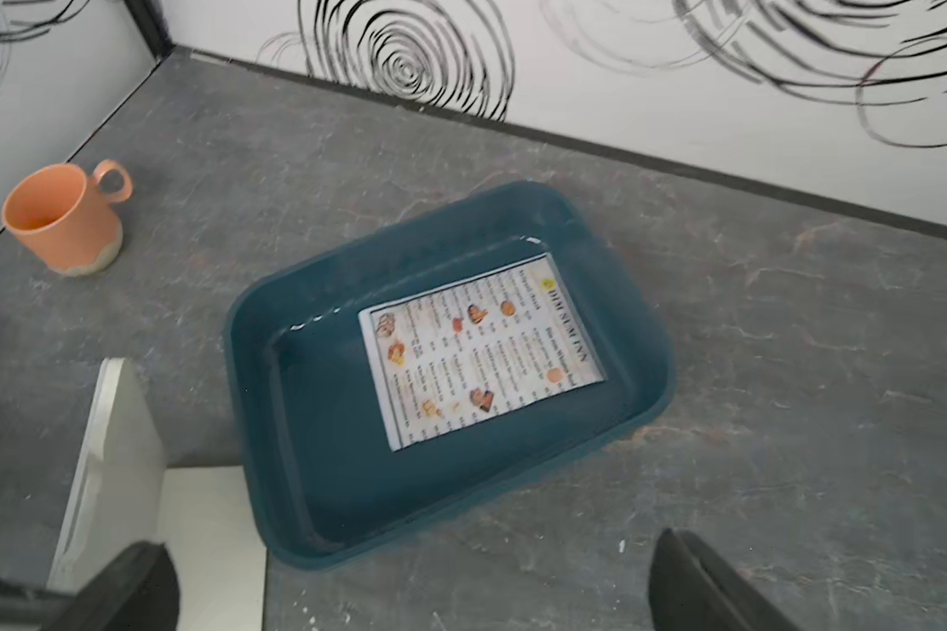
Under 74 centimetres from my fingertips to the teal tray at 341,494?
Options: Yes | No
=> Yes
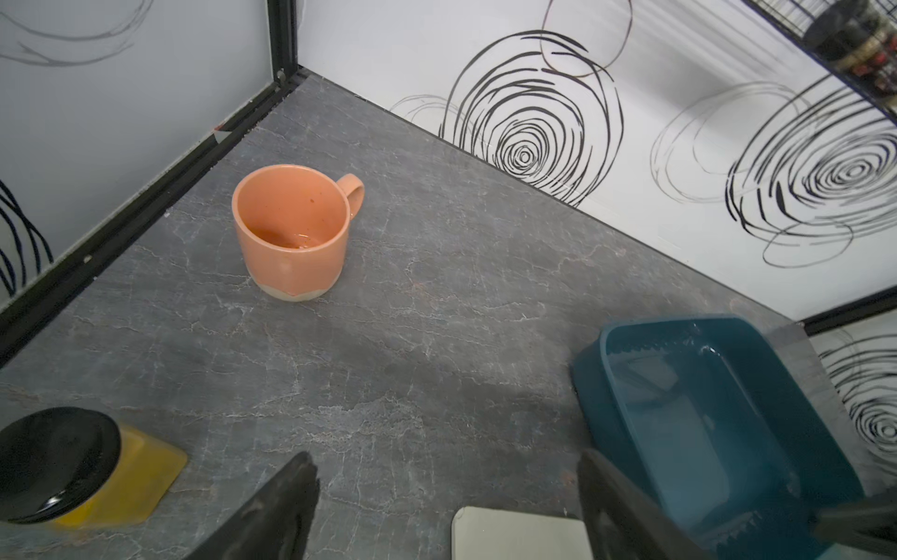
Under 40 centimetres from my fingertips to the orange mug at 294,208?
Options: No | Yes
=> Yes
